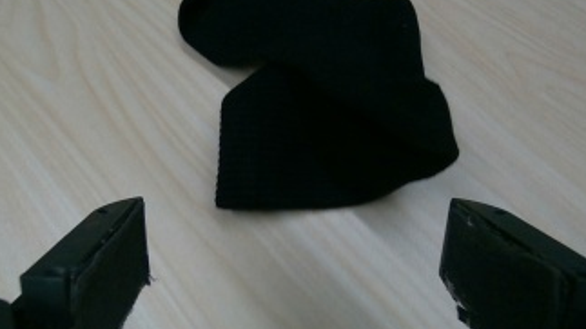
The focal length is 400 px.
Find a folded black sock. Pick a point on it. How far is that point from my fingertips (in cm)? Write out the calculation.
Where the fingertips would meet: at (291, 217), depth ≈ 11.2 cm
Folded black sock: at (331, 104), depth ≈ 19.3 cm
Forward = object depth - fingertip depth = 19.3 - 11.2 = 8.1 cm
Right of the fingertips ≈ 2.6 cm
Down from the fingertips ≈ -5.0 cm
Distance = sqrt(forward^2 + right^2 + down^2) = sqrt(8.1^2 + 2.6^2 + (-5.0)^2) = 9.9 cm
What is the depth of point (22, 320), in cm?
6.4
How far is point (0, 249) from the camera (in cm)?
19.4
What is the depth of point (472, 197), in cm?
17.9
